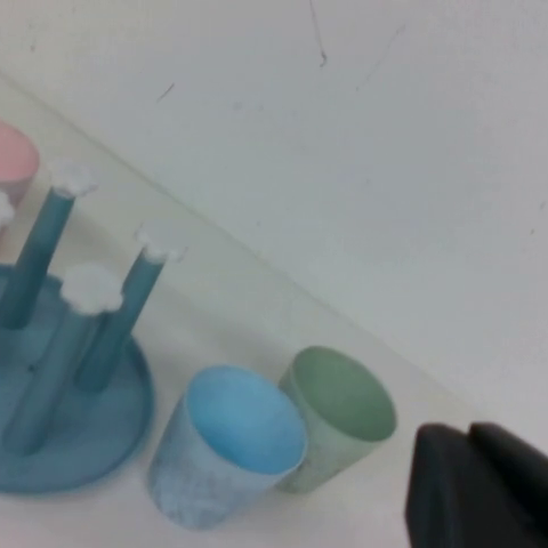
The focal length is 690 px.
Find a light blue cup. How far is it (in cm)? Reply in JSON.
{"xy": [234, 436], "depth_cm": 42.8}
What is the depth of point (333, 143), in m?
0.613
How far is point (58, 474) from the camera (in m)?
0.413
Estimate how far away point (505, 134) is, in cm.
54.9
